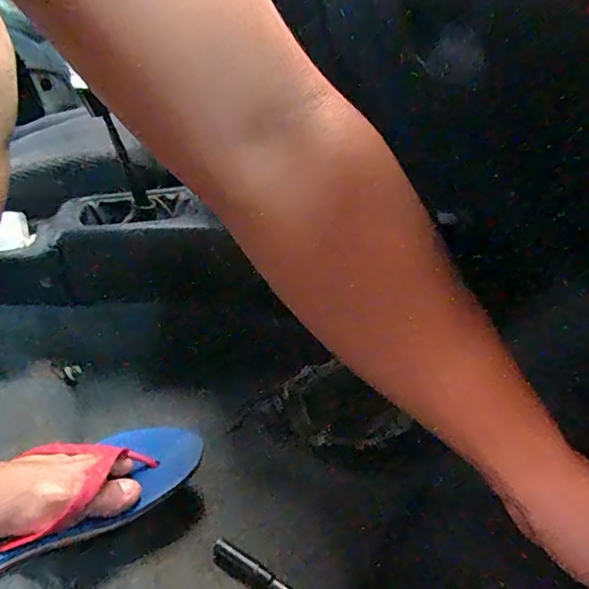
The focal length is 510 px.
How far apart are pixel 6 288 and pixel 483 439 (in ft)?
2.005

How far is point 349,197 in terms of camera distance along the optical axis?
10.37 inches

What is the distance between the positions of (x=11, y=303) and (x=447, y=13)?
1.935 ft

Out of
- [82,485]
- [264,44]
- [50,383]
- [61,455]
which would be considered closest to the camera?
[264,44]

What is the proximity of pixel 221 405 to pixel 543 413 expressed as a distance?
46.4 cm

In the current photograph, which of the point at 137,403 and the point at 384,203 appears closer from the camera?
the point at 384,203

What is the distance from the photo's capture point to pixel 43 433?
619mm

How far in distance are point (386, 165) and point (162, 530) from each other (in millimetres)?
411

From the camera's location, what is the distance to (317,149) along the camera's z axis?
26.1cm

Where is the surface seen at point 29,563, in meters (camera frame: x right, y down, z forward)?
(-0.222, 0.225, 0.415)

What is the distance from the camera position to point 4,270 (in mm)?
654

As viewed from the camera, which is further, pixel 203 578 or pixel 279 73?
pixel 203 578

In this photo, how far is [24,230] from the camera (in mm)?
705

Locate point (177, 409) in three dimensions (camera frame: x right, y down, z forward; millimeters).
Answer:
(-153, 151, 661)

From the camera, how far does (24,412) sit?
0.621 m

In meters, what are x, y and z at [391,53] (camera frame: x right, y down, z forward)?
(0.095, -0.233, 0.513)

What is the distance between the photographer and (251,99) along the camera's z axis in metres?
0.257

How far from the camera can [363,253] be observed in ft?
0.874

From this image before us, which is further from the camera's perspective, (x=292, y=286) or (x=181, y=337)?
(x=181, y=337)

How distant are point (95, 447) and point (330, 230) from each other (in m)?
0.369

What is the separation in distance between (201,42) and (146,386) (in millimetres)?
508

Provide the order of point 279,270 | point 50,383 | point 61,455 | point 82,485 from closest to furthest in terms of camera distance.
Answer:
point 279,270 → point 82,485 → point 61,455 → point 50,383

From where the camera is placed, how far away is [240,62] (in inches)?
9.94
